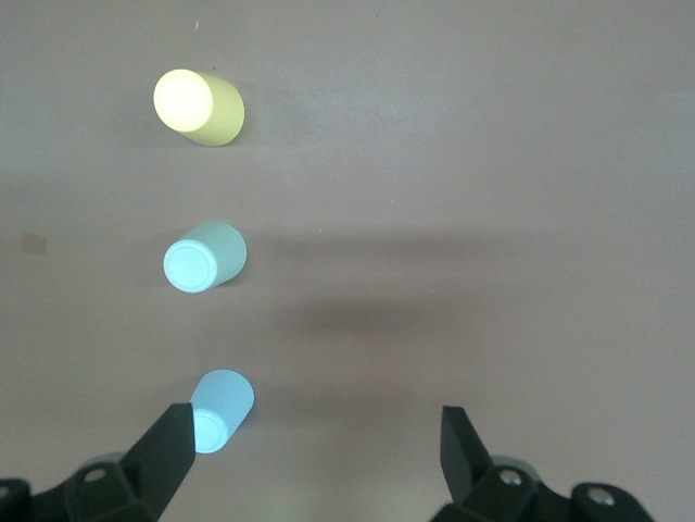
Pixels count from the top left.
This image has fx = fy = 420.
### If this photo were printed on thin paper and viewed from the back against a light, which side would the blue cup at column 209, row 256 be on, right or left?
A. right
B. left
A

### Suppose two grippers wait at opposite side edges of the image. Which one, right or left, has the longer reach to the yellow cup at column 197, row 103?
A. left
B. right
B

